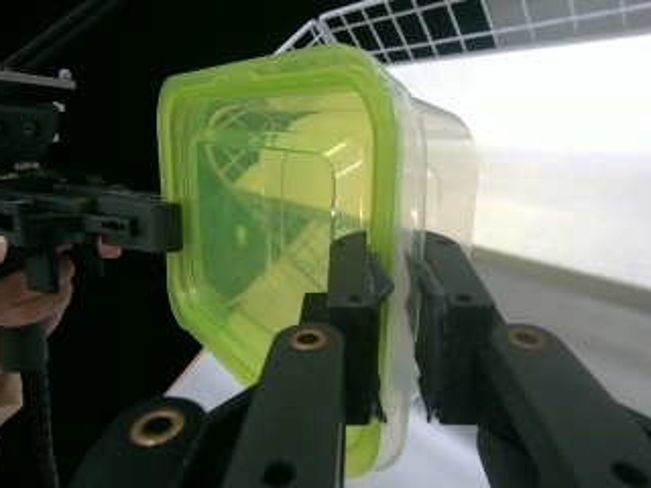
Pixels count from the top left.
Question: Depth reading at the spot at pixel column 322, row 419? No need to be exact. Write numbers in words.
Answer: five centimetres

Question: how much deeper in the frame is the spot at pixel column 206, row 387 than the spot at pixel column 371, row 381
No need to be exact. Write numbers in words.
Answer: forty-five centimetres

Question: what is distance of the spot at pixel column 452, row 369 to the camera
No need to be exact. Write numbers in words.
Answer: seven centimetres

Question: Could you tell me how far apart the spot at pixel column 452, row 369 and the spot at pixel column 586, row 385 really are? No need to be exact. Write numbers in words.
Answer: two centimetres

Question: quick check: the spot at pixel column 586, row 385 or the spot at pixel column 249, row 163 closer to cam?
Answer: the spot at pixel column 586, row 385

